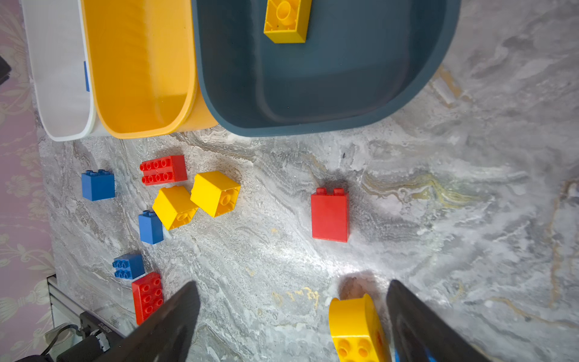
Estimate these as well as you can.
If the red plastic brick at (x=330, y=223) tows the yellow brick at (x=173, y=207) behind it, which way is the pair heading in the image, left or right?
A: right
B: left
A: right

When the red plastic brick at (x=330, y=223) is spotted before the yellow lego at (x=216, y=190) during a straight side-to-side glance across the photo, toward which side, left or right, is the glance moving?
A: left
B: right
A: left

